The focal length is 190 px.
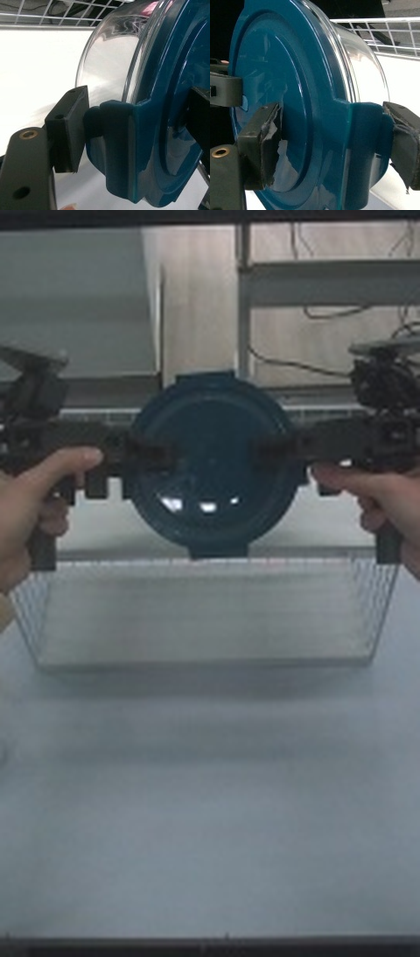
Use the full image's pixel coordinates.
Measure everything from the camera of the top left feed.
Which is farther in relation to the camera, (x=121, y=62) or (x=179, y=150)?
(x=179, y=150)

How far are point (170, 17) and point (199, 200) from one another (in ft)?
1.943

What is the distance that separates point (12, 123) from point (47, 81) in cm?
11.4

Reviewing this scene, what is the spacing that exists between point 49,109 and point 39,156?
334mm

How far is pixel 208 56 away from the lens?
0.117 metres

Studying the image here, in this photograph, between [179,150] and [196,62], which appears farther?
[179,150]

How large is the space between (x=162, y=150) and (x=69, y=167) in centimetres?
4.8

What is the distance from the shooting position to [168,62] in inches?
3.22

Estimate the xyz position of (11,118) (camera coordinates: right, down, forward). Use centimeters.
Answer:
(-15.8, 2.3, 34.2)

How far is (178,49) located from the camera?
8.5 cm

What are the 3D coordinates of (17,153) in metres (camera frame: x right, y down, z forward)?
(-0.029, 0.016, 0.066)

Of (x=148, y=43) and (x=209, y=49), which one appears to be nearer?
(x=148, y=43)

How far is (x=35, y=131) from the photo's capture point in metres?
0.076

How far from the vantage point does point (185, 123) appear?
0.365 ft

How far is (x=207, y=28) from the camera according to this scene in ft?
0.325

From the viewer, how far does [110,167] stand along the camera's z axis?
0.091 metres

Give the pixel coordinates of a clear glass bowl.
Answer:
(112, 66)

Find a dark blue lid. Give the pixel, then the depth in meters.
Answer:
[186, 66], 0.093 meters

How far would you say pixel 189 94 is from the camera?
4.03 inches
